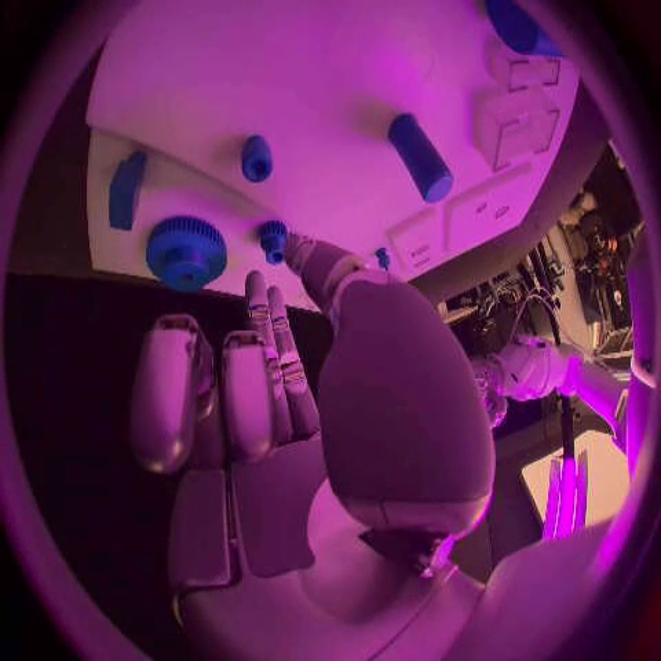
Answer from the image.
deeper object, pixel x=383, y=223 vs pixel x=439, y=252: Pixel x=439, y=252.
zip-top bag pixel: No zip-top bag visible.
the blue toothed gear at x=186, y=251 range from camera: 9.7cm.
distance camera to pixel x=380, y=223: 15.5cm.
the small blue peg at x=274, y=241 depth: 11.9cm.
